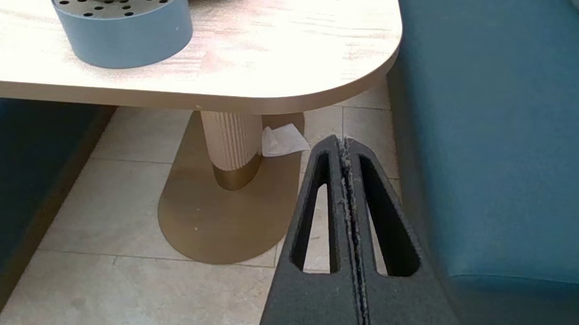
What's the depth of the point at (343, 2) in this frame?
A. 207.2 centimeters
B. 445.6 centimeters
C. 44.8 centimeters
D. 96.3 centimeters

C. 44.8 centimeters

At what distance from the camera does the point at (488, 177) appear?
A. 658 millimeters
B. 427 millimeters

A. 658 millimeters

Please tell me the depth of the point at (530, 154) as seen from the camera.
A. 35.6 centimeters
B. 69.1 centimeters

B. 69.1 centimeters

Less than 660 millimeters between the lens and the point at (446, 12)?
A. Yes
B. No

B. No

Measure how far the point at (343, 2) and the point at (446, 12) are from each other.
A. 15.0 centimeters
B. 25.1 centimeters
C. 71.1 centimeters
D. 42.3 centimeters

C. 71.1 centimeters

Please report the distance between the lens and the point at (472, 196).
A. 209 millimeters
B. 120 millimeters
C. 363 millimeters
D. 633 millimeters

D. 633 millimeters

